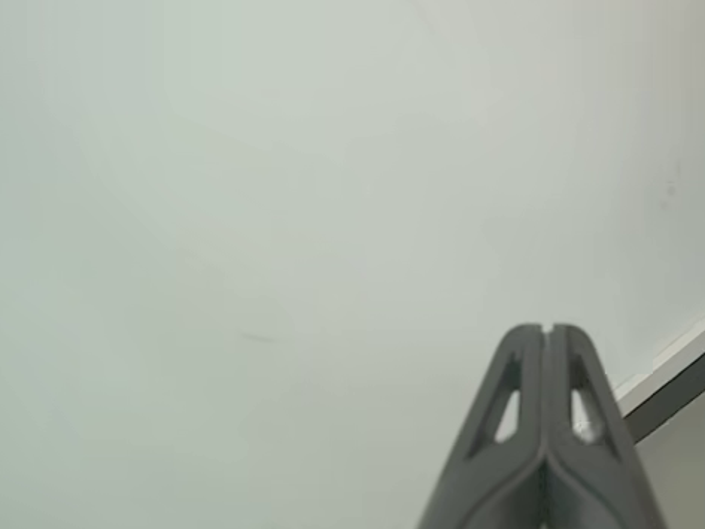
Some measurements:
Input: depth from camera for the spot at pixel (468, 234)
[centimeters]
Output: 64.0
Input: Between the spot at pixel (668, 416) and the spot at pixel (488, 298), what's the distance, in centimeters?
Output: 24.7
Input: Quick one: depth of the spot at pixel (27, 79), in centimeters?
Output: 62.1
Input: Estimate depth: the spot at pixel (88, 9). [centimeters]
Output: 59.0
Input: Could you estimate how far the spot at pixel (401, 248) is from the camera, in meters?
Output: 0.652
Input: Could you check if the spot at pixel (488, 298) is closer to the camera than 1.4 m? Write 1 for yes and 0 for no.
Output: 1
